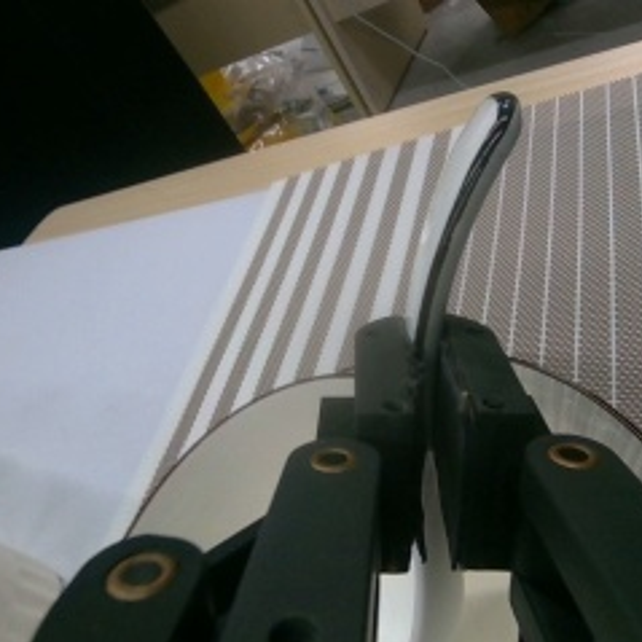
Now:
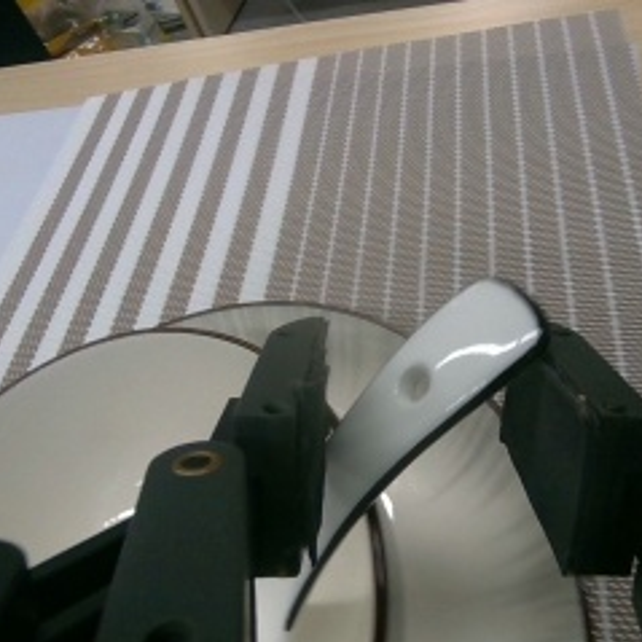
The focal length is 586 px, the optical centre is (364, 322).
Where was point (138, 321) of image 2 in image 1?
[317, 368]
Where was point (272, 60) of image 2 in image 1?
[428, 131]
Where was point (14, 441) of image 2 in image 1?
[224, 468]
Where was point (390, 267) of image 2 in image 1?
[544, 314]
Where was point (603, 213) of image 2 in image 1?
out of view
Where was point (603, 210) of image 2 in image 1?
out of view
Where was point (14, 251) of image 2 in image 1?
[217, 315]
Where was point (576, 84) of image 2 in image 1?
out of view
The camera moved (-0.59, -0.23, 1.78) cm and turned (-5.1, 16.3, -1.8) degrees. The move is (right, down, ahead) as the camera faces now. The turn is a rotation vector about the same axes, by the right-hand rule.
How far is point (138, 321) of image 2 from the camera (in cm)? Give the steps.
Same point in image 1: (317, 368)
Lens distortion: small
With the camera's turn undone = (317, 368) rotated by (5.1, -16.3, 1.8) degrees = (140, 312)
Shift in y = 312 - 321 = -9 px, too small to triangulate
Estimated depth ≈ 24.1 cm
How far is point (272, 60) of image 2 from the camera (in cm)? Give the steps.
Same point in image 1: (428, 131)
Lens distortion: small
With the camera's turn undone = (428, 131) rotated by (5.1, -16.3, 1.8) degrees = (266, 69)
Shift in y = 69 - 60 = 9 px, too small to triangulate
Estimated depth ≈ 33.9 cm
